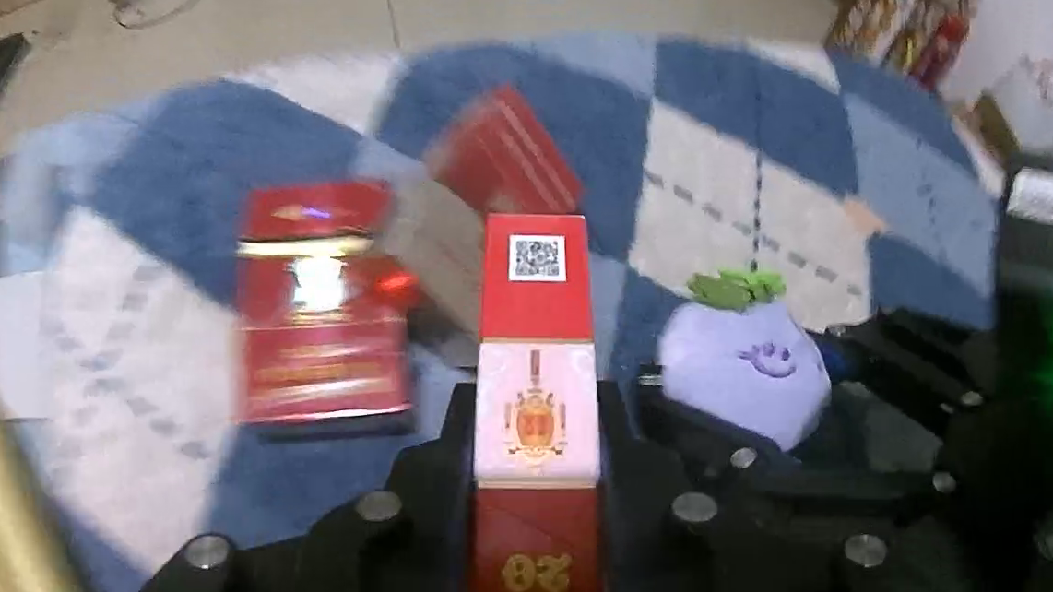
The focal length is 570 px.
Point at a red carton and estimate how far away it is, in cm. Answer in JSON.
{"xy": [534, 288], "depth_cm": 11.6}
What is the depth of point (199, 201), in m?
0.233
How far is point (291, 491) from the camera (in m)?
0.186
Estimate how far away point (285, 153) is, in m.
0.252
